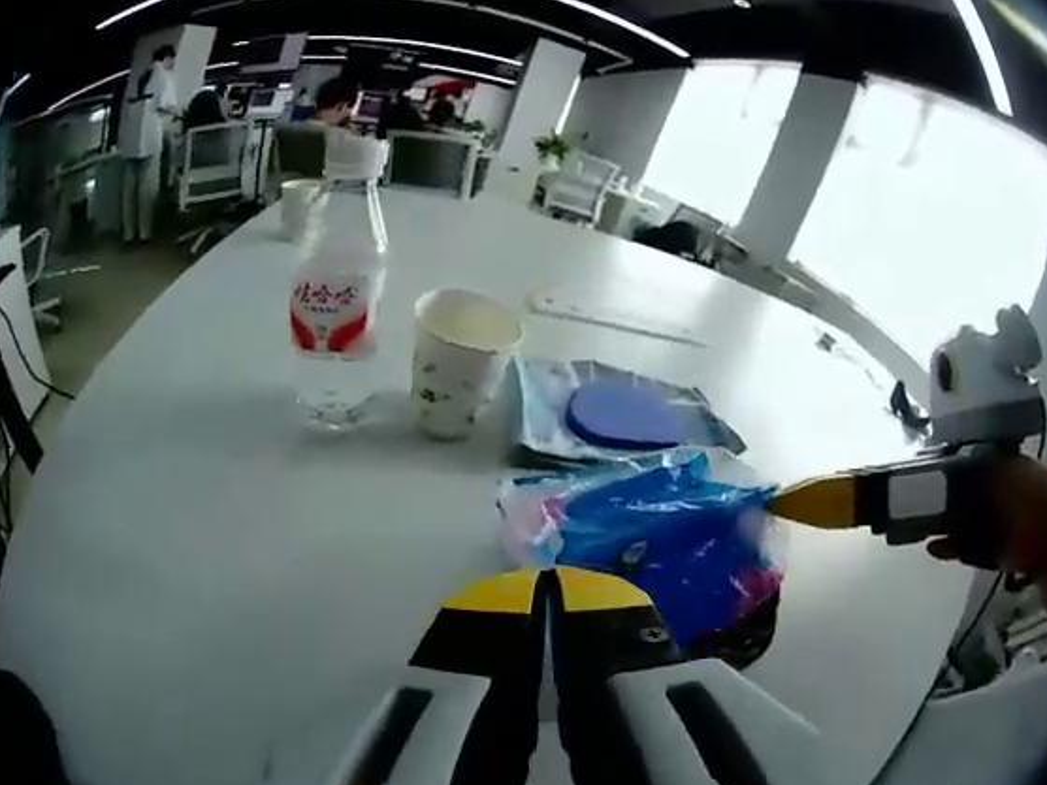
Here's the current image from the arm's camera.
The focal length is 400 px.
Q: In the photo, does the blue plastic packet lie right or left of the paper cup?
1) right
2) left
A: 1
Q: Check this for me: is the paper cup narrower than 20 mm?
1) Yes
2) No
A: 2
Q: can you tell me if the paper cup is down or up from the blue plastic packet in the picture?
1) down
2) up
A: 2
